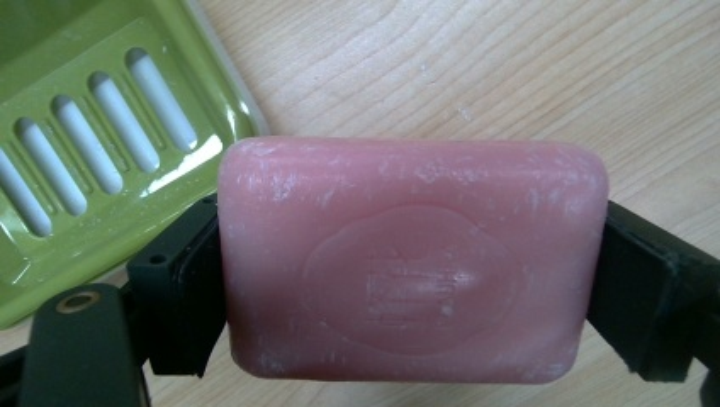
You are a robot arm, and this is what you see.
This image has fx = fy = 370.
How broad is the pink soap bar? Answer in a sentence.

That'd be about 5.0 centimeters.

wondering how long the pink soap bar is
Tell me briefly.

7.6 centimeters or so.

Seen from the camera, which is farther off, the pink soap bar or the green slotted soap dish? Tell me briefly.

The green slotted soap dish, by depth.

